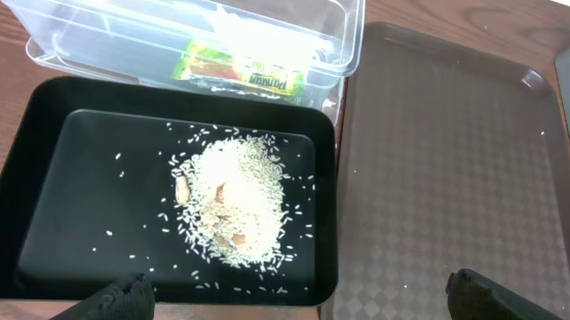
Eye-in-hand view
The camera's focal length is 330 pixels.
camera depth of the black tray at (64, 199): 292 millimetres.
the black tray at (64, 199) lateral offset from jaws: 206 millimetres left.
